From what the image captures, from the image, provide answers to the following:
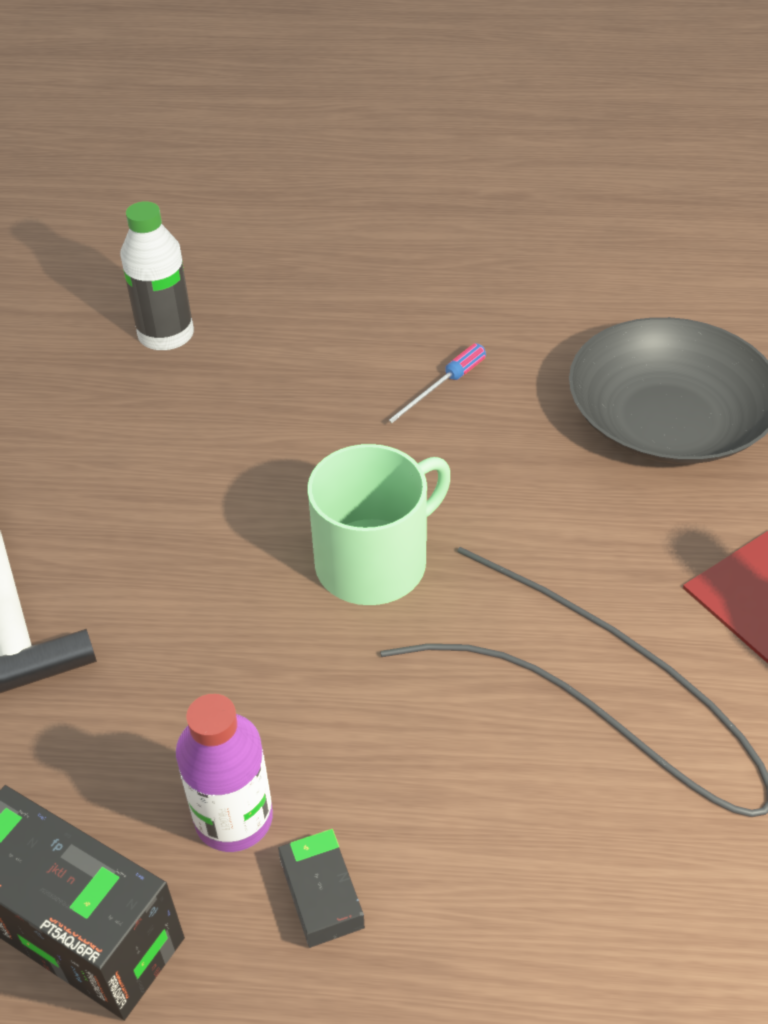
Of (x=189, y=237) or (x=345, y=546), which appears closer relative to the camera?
(x=345, y=546)

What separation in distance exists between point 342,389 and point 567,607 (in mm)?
315

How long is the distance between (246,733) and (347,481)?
274mm

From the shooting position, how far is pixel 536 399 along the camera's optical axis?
1137 millimetres

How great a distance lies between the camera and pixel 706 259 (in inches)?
50.09

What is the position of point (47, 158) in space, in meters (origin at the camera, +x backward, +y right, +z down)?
(-1.422, -0.384, -0.403)

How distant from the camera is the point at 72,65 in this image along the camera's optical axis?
1.564m

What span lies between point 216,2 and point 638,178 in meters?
0.666

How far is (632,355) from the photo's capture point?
114.9cm

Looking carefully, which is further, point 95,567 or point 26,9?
point 26,9

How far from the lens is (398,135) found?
144.1 cm

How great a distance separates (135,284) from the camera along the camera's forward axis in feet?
3.739

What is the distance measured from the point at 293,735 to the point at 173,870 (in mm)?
128

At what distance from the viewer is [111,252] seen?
1.299 metres

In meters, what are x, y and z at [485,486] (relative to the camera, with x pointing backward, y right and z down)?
(-1.065, 0.087, -0.022)

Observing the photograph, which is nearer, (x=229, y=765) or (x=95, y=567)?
(x=229, y=765)

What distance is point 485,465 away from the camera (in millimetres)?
1082

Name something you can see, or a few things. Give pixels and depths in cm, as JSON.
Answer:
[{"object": "box", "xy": [82, 906], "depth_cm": 73.2}]
